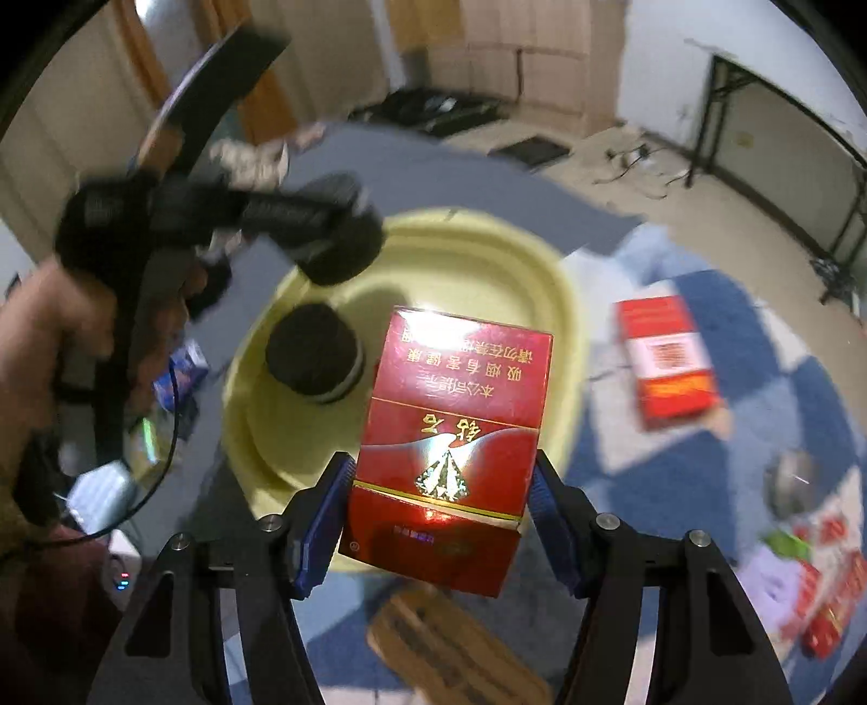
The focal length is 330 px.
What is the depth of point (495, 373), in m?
0.104
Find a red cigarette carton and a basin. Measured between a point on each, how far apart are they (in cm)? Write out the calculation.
Red cigarette carton: at (449, 434), depth ≈ 10.2 cm
Basin: at (487, 238), depth ≈ 27.7 cm
Difference in the image plane ≈ 14.1 cm
Depth difference = 27.7 − 10.2 = 17.5 cm
Total distance = √(difference in the image plane² + depth difference²) = √(14.1² + 17.5²) = 22.5 cm
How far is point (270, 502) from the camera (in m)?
0.190
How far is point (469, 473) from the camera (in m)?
0.099
